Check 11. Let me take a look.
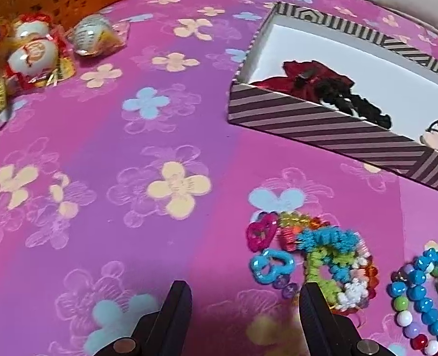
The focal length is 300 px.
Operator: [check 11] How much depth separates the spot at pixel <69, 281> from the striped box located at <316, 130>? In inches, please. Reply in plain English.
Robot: Along the optical axis, the striped box located at <316, 130> is offset behind the spot at pixel <69, 281> by 2.4 in.
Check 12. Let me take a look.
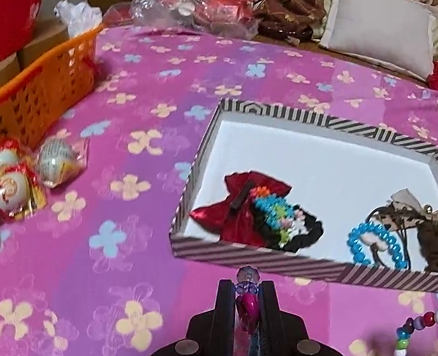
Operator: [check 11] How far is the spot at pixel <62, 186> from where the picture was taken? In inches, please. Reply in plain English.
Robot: Along the camera's viewing axis, the spot at pixel <62, 186> is 7.0 in out.
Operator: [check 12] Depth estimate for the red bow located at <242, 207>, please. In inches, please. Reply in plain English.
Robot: The red bow located at <242, 207> has a depth from the camera of 10.9 in.
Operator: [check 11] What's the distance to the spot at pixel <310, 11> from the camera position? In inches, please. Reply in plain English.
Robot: The camera is separated from the spot at pixel <310, 11> by 12.9 in.
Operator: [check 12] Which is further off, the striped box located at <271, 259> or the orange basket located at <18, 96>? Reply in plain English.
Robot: Between the striped box located at <271, 259> and the orange basket located at <18, 96>, the more distant from the lens is the orange basket.
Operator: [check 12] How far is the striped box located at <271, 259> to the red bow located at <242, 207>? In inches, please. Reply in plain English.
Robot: The distance from the striped box located at <271, 259> to the red bow located at <242, 207> is 2.5 in.
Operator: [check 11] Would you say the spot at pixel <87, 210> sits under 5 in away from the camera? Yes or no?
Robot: No.
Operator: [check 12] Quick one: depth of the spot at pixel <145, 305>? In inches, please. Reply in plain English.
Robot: The camera is separated from the spot at pixel <145, 305> by 8.7 in.
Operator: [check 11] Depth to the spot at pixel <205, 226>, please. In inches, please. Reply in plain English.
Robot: The camera is separated from the spot at pixel <205, 226> by 6.6 in.
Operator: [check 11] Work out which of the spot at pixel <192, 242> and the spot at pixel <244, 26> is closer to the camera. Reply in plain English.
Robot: Comparing how far the spot at pixel <192, 242> and the spot at pixel <244, 26> are from the camera, the nearer is the spot at pixel <192, 242>.
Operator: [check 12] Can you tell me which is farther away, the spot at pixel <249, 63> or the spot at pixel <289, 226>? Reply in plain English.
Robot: Measured from the camera, the farther of the spot at pixel <249, 63> and the spot at pixel <289, 226> is the spot at pixel <249, 63>.
